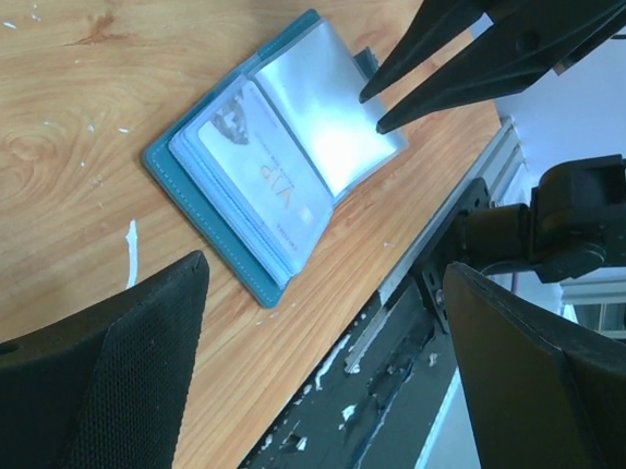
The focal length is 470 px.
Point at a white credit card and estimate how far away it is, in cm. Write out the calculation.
Pixel: (244, 139)
Opposite edges: (221, 104), (317, 242)
Apparent size = √((317 - 221)² + (242 - 104)²) = 168 px
Physical size ≈ 9.1 cm
Depth = focal length · physical size / apparent size = 470 · 9.1 / 168 = 25.5 cm
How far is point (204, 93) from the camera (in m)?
0.242
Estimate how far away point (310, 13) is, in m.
0.296
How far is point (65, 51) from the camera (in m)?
0.189
